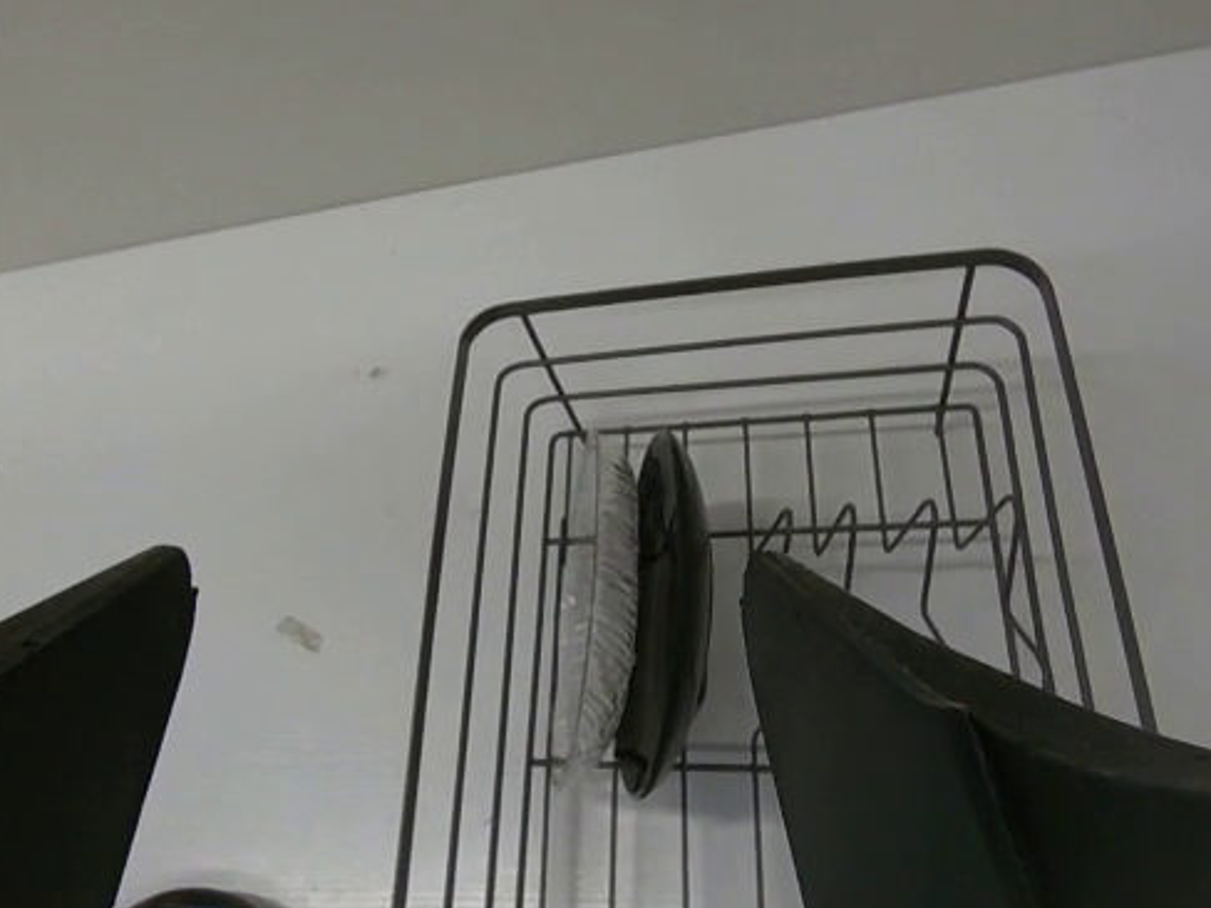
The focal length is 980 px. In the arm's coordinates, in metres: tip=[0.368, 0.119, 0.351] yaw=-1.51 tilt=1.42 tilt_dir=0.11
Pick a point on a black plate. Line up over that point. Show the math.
Black plate: at (668, 601)
Where the gripper would land: (737, 865)
Gap right in the image ≈ 0.000 m
Gap up in the image ≈ 0.074 m
Image right, in the arm's axes = (cos(yaw), sin(yaw)) = (cos(-1.51), sin(-1.51)) = (0.061, -0.998)
Image up, in the arm's axes = (-sin(yaw), cos(yaw)) = (0.998, 0.061)
Move = gap right × image right + gap up × image up = 0.000 × (0.061, -0.998) + 0.074 × (0.998, 0.061) = (0.074, 0.005) m
Target = tip + move = (0.368, 0.119) + (0.074, 0.005) = (0.442, 0.124) m
Length of the move = √(0.074² + 0.005²) = 0.074 m
Lined up before moving (within 0.02 m)? 0.074 ≥ 0.02, so no
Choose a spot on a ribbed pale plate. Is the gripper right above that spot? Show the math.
Ribbed pale plate: at (596, 601)
Where the gripper would land: (737, 865)
Gap right in the image ≈ -0.025 m
Gap up in the image ≈ 0.073 m
Image right, in the arm's axes = (cos(yaw), sin(yaw)) = (cos(-1.51), sin(-1.51)) = (0.061, -0.998)
Image up, in the arm's axes = (-sin(yaw), cos(yaw)) = (0.998, 0.061)
Move = gap right × image right + gap up × image up = -0.025 × (0.061, -0.998) + 0.073 × (0.998, 0.061) = (0.071, 0.029) m
Target = tip + move = (0.368, 0.119) + (0.071, 0.029) = (0.439, 0.148) m
Length of the move = √(0.071² + 0.029²) = 0.077 m
Lined up (within 0.02 m)? 0.077 ≥ 0.02, so no
